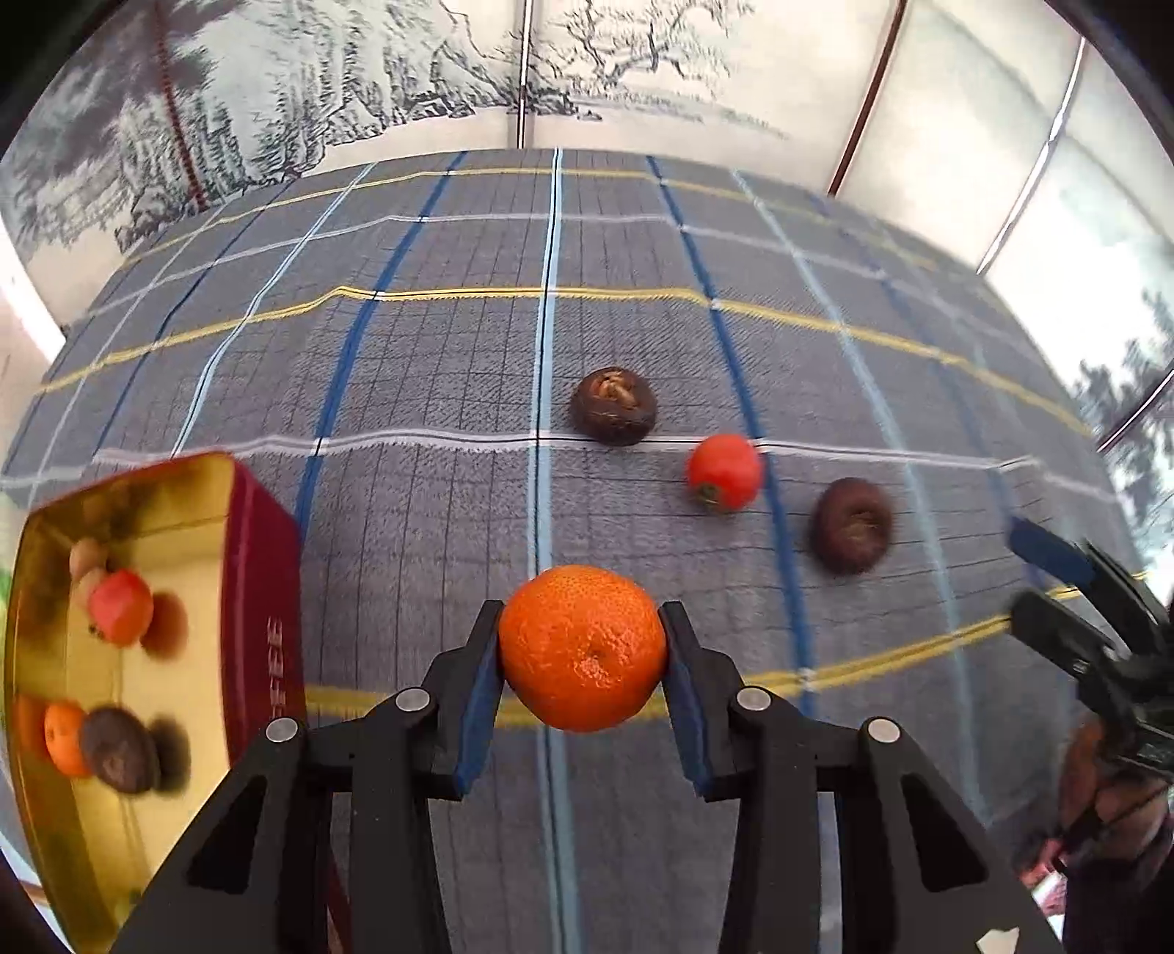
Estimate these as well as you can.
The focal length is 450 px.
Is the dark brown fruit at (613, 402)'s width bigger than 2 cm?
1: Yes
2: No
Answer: 1
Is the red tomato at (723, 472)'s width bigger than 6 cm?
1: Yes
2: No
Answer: 2
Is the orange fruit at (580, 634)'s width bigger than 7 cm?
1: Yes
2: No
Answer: 2
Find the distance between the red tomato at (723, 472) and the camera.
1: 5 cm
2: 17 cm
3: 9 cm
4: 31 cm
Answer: 2
